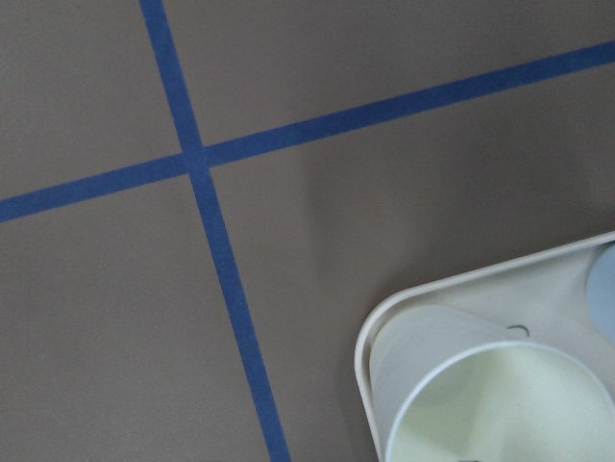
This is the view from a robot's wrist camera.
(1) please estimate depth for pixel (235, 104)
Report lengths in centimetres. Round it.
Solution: 21 cm.
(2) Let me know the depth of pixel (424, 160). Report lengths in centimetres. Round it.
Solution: Maybe 21 cm.
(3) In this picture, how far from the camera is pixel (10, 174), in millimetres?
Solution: Its depth is about 205 mm.
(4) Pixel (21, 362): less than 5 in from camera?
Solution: no
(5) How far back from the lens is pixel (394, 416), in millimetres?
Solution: It's 147 mm away.
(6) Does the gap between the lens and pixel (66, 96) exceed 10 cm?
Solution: yes
